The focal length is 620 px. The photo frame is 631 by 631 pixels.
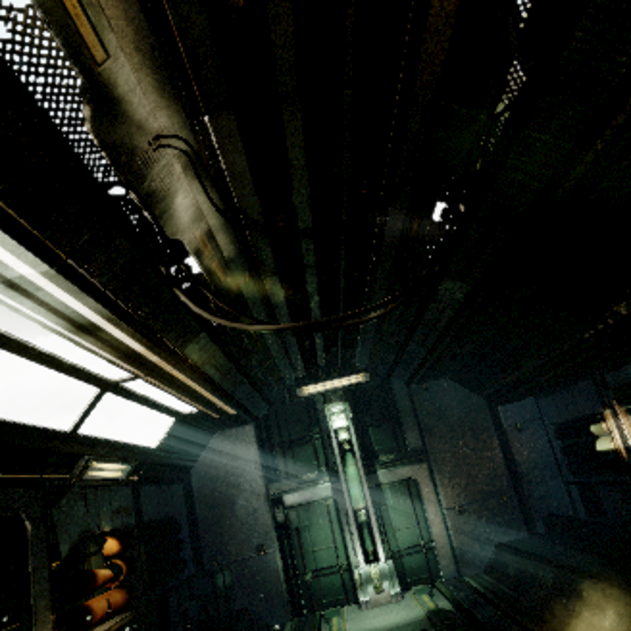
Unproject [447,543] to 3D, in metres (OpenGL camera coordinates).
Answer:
(2.81, -4.77, -13.55)

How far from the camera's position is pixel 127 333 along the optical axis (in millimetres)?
5650

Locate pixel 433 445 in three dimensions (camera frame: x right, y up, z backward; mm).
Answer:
(2654, -2832, -14054)

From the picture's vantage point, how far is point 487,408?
1422cm

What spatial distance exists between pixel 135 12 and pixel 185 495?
491 inches

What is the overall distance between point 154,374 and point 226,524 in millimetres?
7378

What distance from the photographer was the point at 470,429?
14109 mm

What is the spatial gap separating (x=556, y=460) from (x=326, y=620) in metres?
5.91

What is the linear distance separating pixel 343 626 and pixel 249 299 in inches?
282

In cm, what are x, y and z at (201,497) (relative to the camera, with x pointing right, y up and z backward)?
(-250, -391, -1395)

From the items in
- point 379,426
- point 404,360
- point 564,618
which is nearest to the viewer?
point 564,618

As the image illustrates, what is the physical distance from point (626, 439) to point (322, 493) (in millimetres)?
6346

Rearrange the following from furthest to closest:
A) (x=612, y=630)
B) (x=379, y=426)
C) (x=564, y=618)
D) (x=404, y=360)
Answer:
(x=379, y=426) > (x=404, y=360) > (x=564, y=618) > (x=612, y=630)

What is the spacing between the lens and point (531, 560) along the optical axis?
11.0m

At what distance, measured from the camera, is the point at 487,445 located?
14.0 metres

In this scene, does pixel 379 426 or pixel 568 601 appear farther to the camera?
pixel 379 426

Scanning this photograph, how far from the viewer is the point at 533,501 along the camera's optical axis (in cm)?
1370

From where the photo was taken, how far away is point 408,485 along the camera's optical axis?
13.9m

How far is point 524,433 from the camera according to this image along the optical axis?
46.1 feet

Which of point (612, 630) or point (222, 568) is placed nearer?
point (612, 630)

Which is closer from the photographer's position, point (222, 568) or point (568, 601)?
point (568, 601)

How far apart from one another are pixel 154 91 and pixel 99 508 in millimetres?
6981

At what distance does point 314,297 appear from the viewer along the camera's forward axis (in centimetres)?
904
